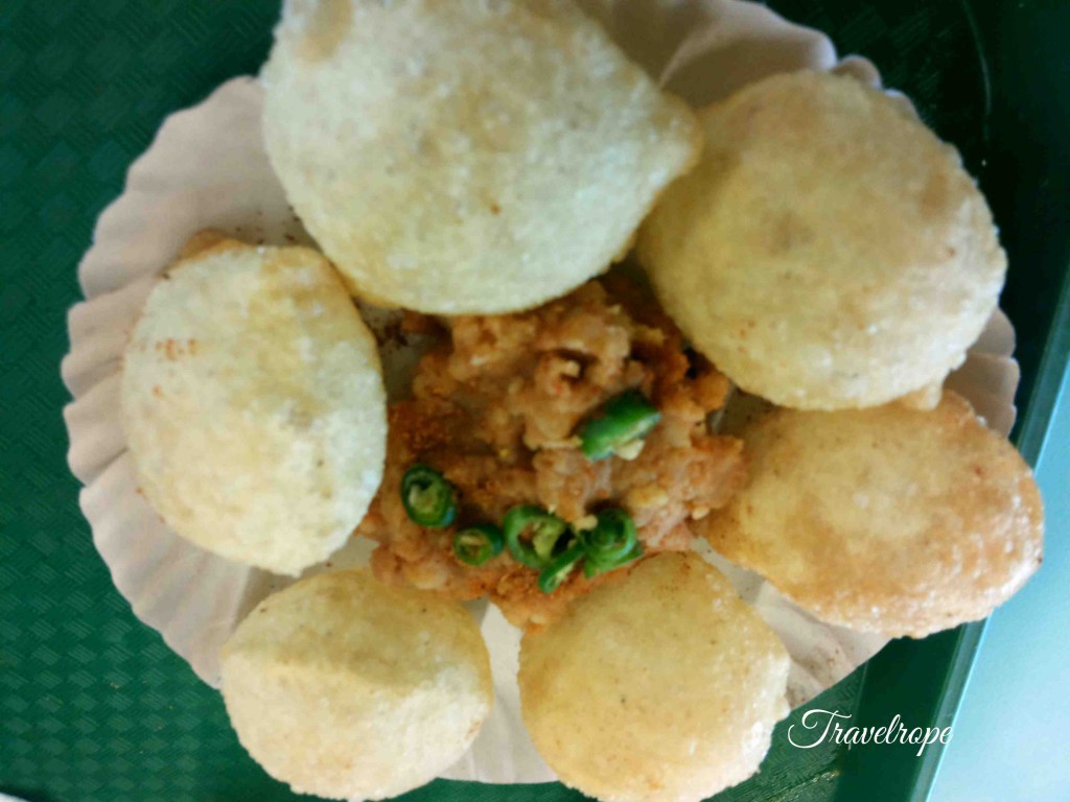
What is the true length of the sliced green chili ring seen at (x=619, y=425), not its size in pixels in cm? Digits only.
1.3
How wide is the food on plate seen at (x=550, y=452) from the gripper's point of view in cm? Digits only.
6.2
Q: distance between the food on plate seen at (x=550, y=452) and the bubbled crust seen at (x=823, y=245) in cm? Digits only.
5.2
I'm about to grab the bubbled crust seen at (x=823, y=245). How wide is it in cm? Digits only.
4.6
